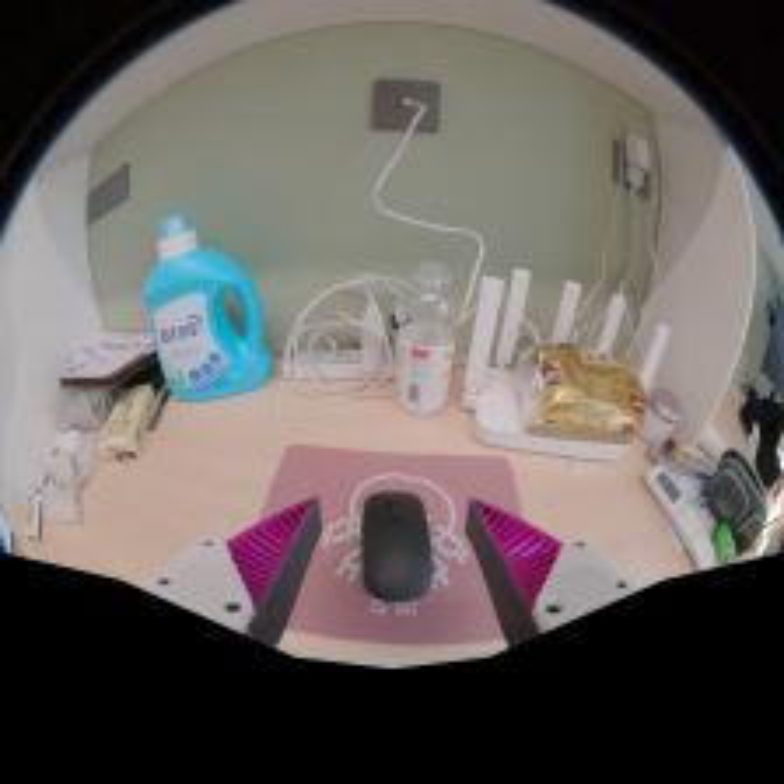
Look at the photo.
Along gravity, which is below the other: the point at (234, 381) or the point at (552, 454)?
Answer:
the point at (552, 454)
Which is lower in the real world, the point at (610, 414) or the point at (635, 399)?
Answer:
the point at (610, 414)
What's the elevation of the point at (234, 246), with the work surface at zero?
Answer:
199 millimeters
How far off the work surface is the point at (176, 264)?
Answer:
209 millimeters
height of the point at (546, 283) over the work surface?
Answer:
152 millimeters
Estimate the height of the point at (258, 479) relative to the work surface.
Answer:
0 millimeters
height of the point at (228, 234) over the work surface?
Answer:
222 millimeters
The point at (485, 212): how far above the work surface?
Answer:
246 millimeters
